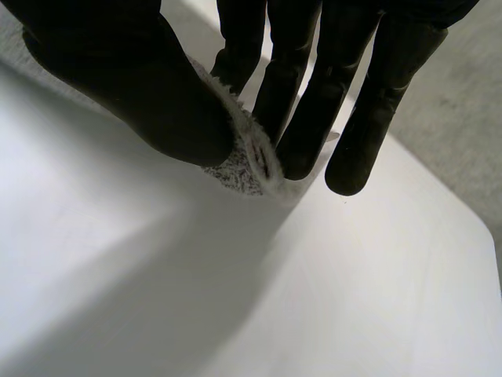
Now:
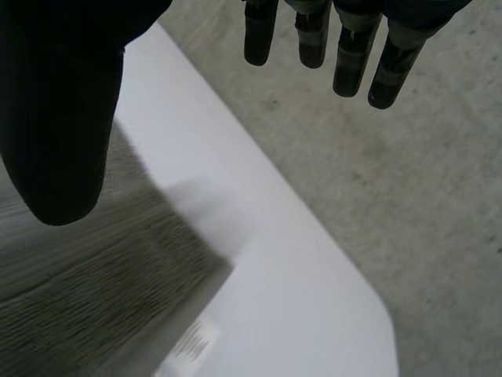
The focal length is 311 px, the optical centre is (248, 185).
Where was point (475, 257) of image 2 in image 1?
out of view
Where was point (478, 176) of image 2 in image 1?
out of view
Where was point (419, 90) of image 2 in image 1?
out of view
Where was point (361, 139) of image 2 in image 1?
[446, 62]
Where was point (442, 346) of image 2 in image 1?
out of view
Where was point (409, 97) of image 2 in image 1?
out of view
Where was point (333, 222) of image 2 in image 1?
[423, 150]
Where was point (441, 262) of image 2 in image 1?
out of view
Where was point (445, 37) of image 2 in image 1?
out of view
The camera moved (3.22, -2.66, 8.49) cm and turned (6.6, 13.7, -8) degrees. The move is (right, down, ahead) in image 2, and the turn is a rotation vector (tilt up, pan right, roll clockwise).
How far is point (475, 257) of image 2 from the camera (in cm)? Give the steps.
In image 1: out of view, so can't triangulate
Estimated depth ~ 50.6 cm
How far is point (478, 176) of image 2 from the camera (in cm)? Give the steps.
In image 1: out of view, so can't triangulate
Estimated depth ~ 48.2 cm
